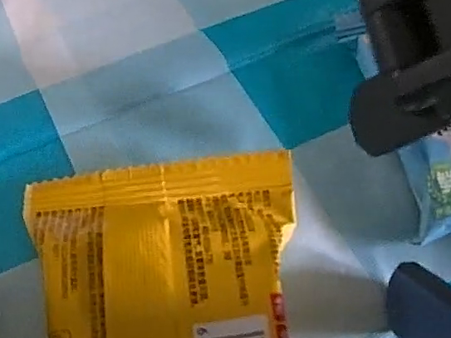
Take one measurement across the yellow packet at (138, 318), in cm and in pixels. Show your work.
Actual span ≈ 5.4 cm
Edge pixels: (48, 328), (283, 303)
Span in the image = sqrt((283 - 48)^2 + (328 - 303)^2) = 236 px
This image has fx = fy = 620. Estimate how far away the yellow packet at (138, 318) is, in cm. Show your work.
Depth = focal length * actual span / span in the image = 620 * 5.4 / 236 = 14.2 cm
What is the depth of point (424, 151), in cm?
15.6
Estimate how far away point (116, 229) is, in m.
0.15
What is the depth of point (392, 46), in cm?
8.8
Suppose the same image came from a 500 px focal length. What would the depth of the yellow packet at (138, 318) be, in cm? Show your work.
Depth = focal length * actual span / span in the image = 500 * 5.4 / 236 = 11.4 cm
